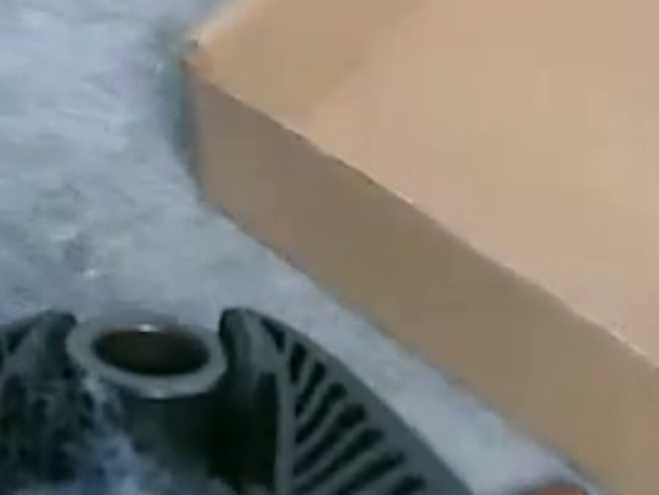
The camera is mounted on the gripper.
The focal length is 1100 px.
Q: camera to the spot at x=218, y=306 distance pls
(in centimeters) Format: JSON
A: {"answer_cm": 24.1}
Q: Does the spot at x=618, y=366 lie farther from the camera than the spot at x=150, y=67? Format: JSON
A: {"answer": false}
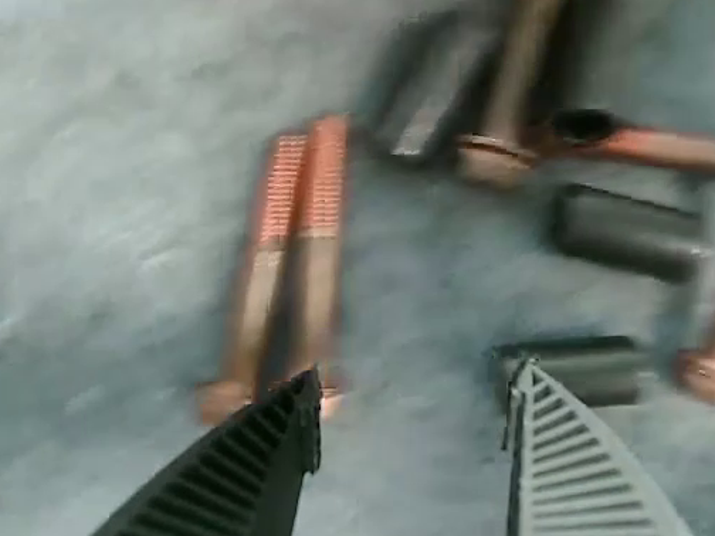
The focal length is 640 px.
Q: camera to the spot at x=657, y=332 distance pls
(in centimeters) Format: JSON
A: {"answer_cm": 16.8}
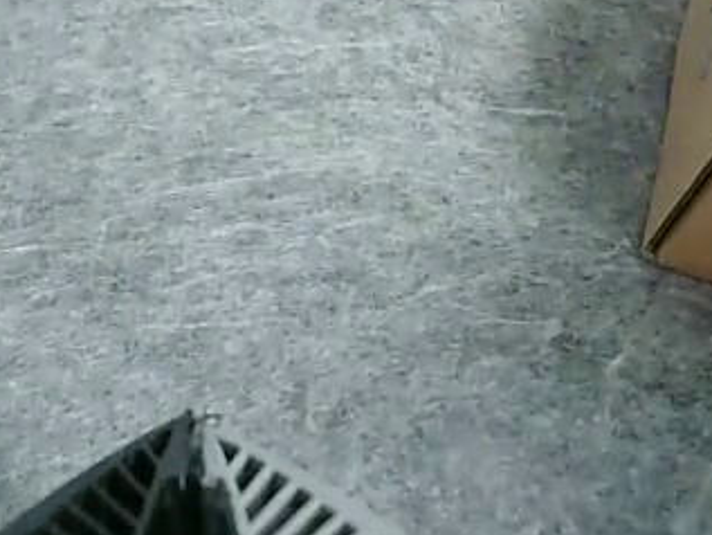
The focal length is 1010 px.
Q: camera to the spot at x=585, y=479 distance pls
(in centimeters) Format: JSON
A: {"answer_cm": 20.0}
